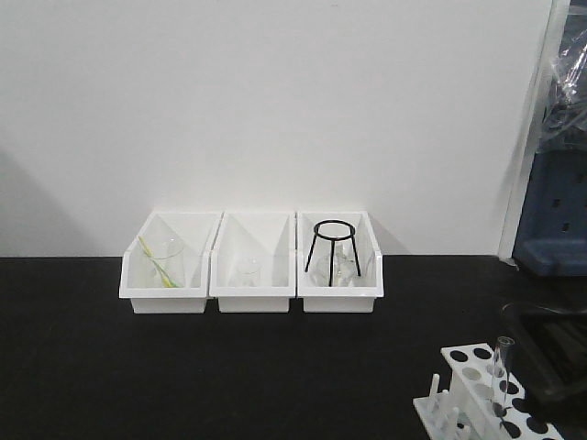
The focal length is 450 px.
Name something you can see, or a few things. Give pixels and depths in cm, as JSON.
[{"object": "clear beaker with yellow stick", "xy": [168, 262], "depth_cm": 98.9}, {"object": "small clear glass beaker", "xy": [249, 268], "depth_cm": 97.2}, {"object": "grey pegboard drying rack", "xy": [551, 238], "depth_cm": 98.4}, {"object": "clear plastic bag of pegs", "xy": [564, 126], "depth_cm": 82.0}, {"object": "black lab sink basin", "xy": [529, 333], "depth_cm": 43.3}, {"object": "clear glass flask", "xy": [344, 276], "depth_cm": 91.0}]
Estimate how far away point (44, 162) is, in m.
0.942
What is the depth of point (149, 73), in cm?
87.6
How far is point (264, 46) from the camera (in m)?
0.854
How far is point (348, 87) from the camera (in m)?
0.884
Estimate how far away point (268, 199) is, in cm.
98.3
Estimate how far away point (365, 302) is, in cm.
82.5
